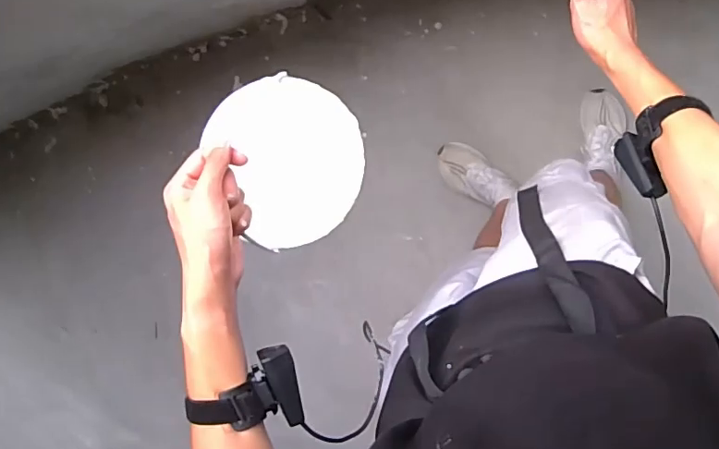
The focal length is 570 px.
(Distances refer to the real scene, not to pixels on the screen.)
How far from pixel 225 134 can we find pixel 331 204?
5.34 inches

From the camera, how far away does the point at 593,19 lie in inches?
20.98

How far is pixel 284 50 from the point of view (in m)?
1.429

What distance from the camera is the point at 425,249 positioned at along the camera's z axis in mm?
1456

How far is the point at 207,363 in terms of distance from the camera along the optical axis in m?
0.451

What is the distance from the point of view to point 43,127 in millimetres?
1666

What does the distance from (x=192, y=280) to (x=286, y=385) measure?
0.399 ft

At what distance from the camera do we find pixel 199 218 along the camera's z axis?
46.2cm

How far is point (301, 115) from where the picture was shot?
58.8 cm

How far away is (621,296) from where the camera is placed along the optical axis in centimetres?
53.1

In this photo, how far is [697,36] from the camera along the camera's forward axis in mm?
1181

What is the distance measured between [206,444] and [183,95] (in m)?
1.329

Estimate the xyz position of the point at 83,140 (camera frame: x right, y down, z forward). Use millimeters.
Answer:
(-895, -228, 1651)

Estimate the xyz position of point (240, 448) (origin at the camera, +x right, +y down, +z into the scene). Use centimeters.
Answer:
(-10.5, 18.2, 43.6)

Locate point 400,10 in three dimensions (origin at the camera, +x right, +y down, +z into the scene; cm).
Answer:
(8.8, -52.1, 132.2)

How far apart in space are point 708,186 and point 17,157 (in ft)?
6.406
